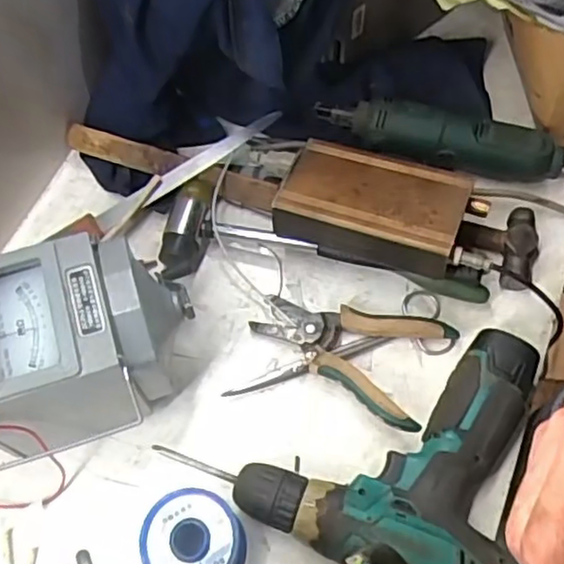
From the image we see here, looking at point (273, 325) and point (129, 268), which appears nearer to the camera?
point (129, 268)

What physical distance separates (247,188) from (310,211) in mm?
94

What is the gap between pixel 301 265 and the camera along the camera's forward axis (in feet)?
1.88

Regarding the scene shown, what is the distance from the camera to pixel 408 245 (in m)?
0.50

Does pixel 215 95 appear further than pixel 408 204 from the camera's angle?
Yes

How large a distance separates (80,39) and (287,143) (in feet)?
0.70

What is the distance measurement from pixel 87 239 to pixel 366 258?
0.721ft

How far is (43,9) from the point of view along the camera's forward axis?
20.95 inches

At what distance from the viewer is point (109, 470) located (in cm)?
50.1

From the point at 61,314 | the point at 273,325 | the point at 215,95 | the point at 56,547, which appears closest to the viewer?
the point at 61,314

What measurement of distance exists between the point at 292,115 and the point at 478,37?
0.721 ft

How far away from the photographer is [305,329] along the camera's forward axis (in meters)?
0.54

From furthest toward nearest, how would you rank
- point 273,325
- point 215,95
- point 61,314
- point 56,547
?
point 215,95, point 273,325, point 56,547, point 61,314

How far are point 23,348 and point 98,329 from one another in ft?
0.17

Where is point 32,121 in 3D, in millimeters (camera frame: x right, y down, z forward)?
(-217, -139, 560)

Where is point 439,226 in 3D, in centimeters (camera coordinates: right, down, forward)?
(12.0, -4.2, 49.9)

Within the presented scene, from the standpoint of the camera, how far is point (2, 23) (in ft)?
1.62

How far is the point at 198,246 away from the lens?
1.866 feet

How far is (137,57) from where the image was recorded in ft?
1.78

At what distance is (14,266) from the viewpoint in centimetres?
43.2

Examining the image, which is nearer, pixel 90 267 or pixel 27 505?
pixel 90 267

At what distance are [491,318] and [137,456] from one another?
310mm

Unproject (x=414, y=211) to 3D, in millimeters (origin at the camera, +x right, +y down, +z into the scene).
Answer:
(103, -54, 508)
